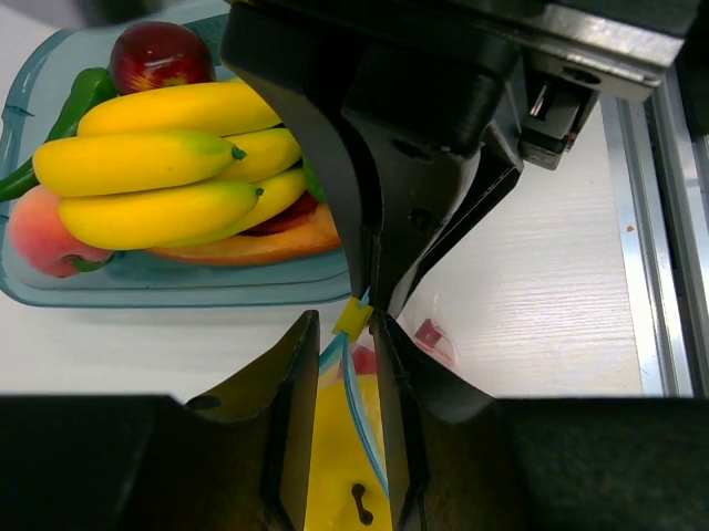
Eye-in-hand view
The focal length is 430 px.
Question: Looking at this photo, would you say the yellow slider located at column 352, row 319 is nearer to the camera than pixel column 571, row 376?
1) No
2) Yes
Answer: 2)

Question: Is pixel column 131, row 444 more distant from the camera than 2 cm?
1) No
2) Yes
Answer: 2)

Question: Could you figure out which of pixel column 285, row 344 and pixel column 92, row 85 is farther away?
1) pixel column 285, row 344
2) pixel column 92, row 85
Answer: 2)

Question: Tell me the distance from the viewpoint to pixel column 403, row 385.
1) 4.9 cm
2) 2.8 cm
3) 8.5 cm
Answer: 3)

